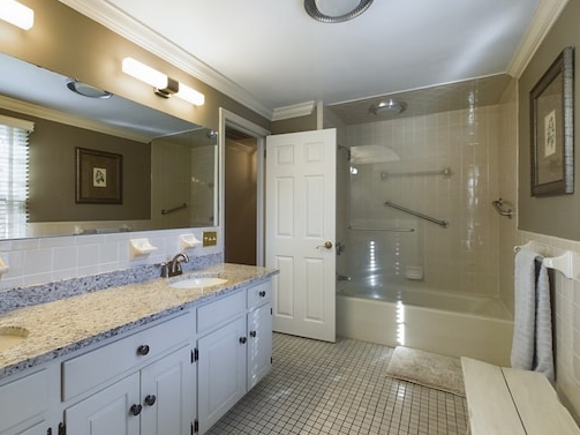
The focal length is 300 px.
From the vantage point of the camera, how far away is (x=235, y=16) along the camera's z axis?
163 centimetres

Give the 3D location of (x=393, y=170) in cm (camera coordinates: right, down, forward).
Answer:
(122, -59, 369)

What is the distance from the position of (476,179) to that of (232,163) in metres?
2.79

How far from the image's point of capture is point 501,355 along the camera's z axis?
8.58ft

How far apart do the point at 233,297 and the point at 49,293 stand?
92 centimetres

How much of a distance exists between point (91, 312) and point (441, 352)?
2775 millimetres

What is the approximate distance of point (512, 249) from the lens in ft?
9.10

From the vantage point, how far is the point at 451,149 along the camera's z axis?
3.45 meters

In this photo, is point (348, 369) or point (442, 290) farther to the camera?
point (442, 290)

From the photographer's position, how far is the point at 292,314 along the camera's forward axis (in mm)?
3094

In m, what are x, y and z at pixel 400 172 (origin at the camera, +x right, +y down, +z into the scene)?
(1.29, -0.55, 3.66)

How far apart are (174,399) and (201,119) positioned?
1.85 m

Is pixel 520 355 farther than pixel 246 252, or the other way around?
pixel 246 252

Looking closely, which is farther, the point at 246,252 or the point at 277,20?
the point at 246,252

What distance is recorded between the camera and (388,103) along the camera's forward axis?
10.1ft

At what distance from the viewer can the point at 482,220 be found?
132 inches

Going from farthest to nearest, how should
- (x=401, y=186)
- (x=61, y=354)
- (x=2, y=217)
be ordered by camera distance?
(x=401, y=186) > (x=2, y=217) > (x=61, y=354)

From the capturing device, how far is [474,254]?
341cm

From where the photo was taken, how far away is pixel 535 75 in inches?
79.9

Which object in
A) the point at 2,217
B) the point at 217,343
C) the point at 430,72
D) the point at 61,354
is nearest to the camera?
the point at 61,354

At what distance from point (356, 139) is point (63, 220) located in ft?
10.7

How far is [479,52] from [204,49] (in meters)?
1.92

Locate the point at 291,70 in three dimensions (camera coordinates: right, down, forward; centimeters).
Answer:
(0, -118, 233)
